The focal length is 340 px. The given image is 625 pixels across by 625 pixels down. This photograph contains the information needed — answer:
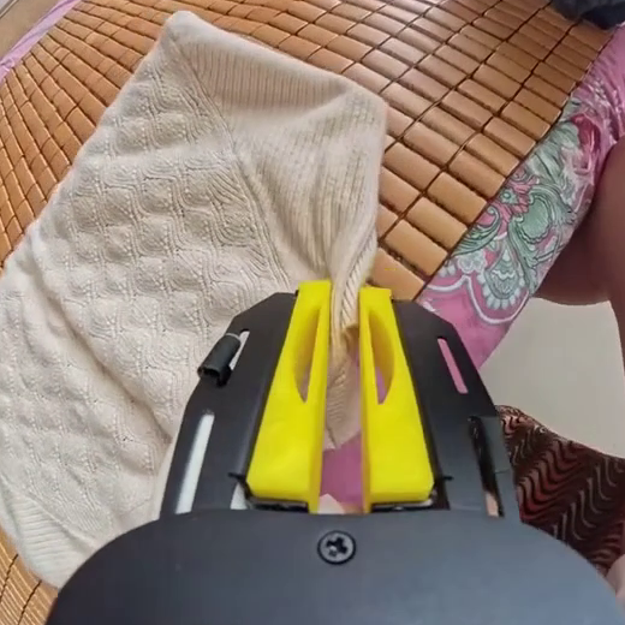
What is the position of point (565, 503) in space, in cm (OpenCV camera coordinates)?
(21.7, 17.7, 22.1)

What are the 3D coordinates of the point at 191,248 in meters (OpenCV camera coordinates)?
(-0.072, -0.037, 0.191)

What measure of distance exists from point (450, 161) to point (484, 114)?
0.181ft

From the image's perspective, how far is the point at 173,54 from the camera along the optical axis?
6.99 inches

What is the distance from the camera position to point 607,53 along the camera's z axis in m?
0.19

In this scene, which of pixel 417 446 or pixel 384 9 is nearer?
pixel 417 446

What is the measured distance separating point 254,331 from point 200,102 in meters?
0.18

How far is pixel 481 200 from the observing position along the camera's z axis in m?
0.19

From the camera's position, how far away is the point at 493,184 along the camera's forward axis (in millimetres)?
193

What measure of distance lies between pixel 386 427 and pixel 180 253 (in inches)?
6.41

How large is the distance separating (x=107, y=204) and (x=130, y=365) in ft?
0.34

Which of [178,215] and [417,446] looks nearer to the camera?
[417,446]

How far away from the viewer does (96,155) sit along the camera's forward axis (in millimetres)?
196

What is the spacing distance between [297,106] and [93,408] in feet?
0.81

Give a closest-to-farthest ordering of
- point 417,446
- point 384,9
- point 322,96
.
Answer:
point 417,446 → point 322,96 → point 384,9

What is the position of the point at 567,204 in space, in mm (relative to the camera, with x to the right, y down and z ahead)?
(192, -79, 200)

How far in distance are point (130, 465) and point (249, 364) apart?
0.18 m

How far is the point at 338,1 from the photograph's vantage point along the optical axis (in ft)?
0.80

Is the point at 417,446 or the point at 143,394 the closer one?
the point at 417,446

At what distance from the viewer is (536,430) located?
36.2 cm

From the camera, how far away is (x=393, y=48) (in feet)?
0.73

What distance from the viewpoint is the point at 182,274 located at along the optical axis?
191mm

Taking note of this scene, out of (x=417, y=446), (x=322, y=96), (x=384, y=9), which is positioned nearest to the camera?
(x=417, y=446)
